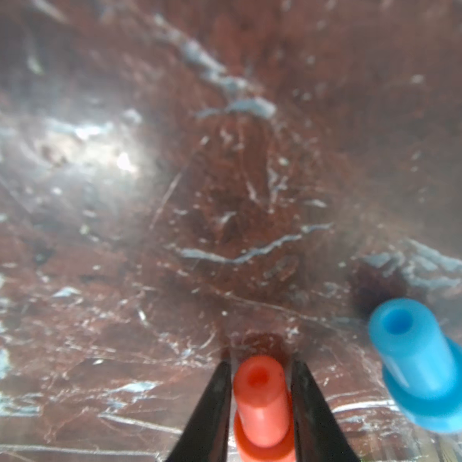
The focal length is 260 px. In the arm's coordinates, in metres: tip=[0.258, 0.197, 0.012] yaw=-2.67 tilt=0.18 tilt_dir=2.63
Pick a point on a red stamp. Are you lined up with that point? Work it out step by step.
Red stamp: pixel (258, 400)
Where the gripper would land: (262, 375)
Gap right in the image ≈ -0.003 m
Gap up in the image ≈ 0.006 m (measured parallel to the ground, though from here the point appears below the landing spot)
Image right, in the arm's axes = (cos(yaw), sin(yaw)) = (cos(-2.67), sin(-2.67)) = (-0.891, -0.454)
Image up, in the arm's axes = (-sin(yaw), cos(yaw)) = (0.454, -0.891)
Move = gap right · image right + gap up · image up = -0.003 · (-0.891, -0.454) + 0.006 · (0.454, -0.891) = (0.005, -0.004) m
New position = tip + move = (0.258, 0.197) + (0.005, -0.004) = (0.263, 0.193) m
Length of the move = √(0.005² + (-0.004)²) = 0.006 m
Lined up (within 0.02 m)? 0.006 < 0.02, so yes
